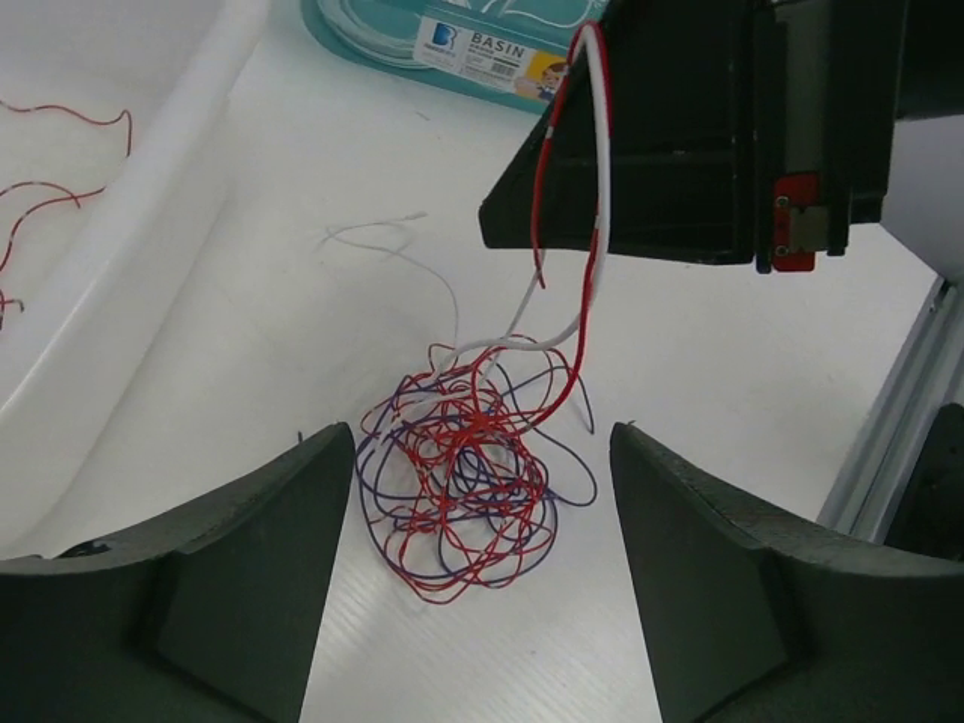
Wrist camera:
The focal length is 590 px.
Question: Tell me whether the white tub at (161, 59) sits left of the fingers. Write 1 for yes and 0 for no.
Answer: 1

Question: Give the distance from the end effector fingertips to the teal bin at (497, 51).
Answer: About 37.2 centimetres.

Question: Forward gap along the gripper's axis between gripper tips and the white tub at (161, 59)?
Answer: About 33.9 centimetres.

